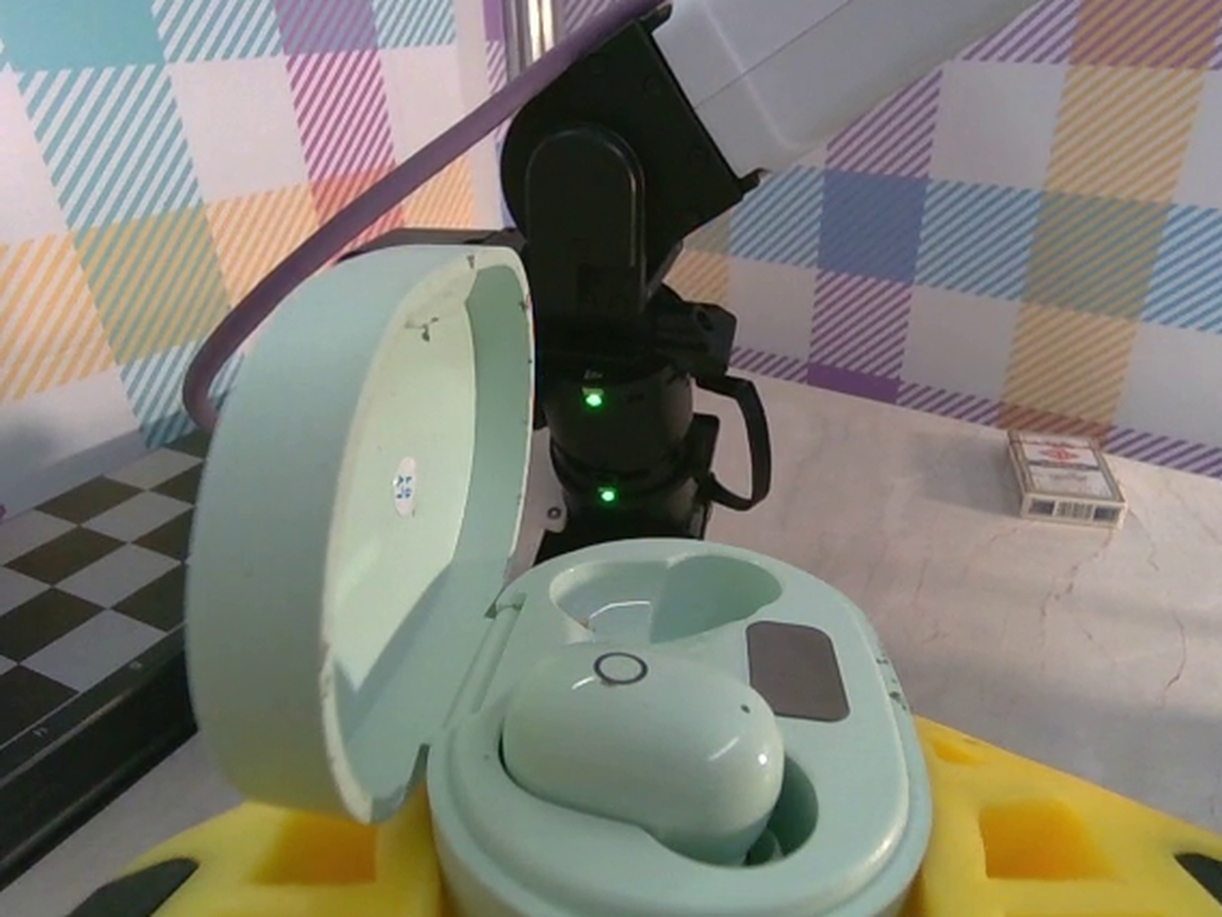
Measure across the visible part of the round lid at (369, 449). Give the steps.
True span ≈ 4.0 cm
Opposite edges: (305, 808), (406, 247)
Apparent span = √((406 - 305)² + (808 - 247)²) = 570 px
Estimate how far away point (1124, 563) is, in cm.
48.8
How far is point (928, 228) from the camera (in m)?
0.690
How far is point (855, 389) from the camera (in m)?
0.782
